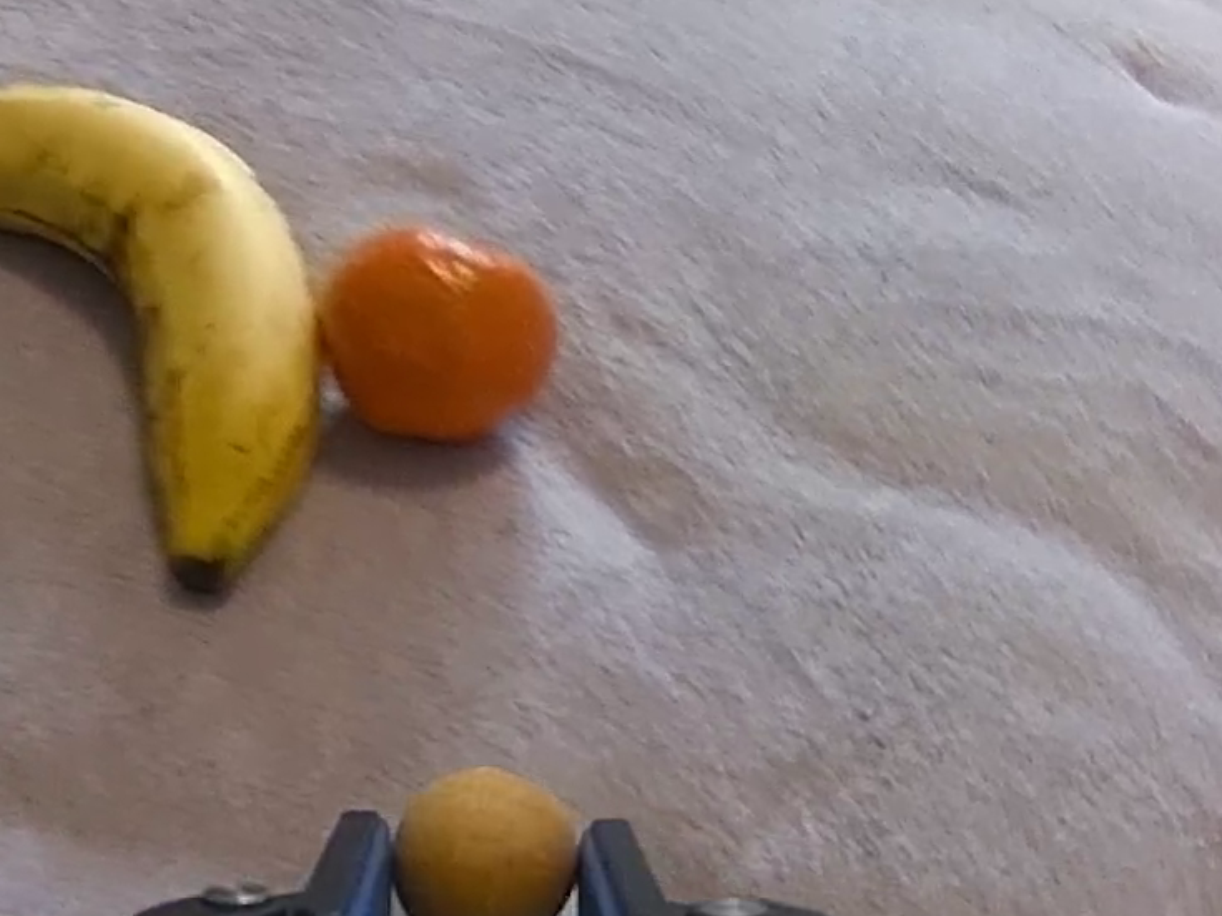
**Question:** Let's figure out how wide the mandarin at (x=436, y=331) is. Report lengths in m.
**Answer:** 0.047

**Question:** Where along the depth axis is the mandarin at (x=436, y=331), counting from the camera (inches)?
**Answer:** 9.2

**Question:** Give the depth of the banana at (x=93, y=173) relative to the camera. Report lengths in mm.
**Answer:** 255

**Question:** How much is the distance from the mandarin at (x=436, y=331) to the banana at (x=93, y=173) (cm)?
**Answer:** 9.0

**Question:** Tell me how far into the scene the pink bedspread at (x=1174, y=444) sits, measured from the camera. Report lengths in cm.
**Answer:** 27.8

